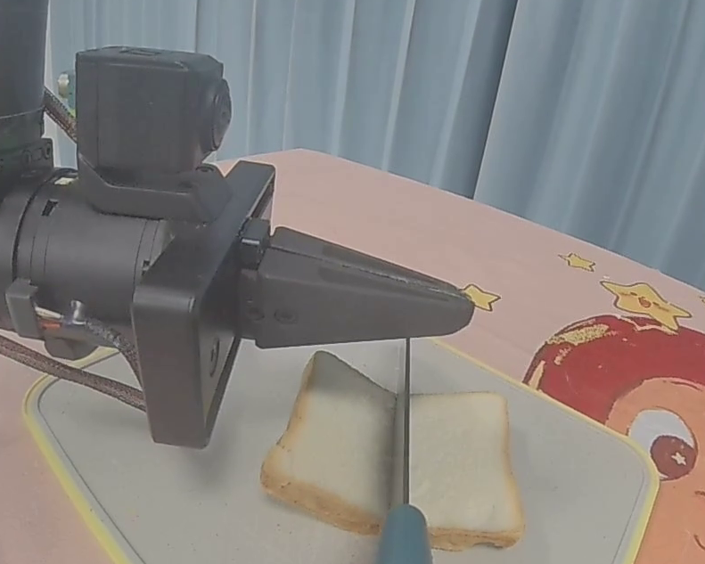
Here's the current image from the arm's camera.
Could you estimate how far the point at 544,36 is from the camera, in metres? Roughly 0.852 m.
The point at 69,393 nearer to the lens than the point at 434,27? Yes.
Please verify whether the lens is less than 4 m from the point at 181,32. Yes.
